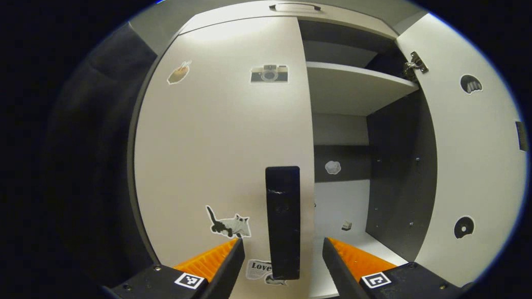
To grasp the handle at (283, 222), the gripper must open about 2.8 centimeters.
